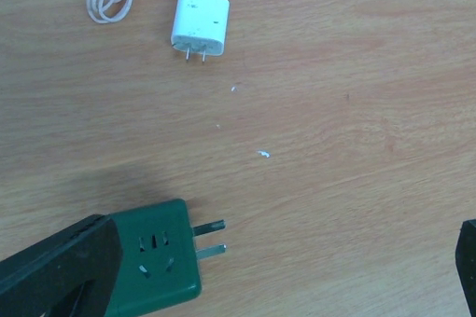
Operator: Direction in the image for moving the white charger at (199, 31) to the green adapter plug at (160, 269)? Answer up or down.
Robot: Down
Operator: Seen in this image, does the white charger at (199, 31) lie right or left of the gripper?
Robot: Left
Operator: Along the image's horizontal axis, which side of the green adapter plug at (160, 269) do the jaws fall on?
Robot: Right
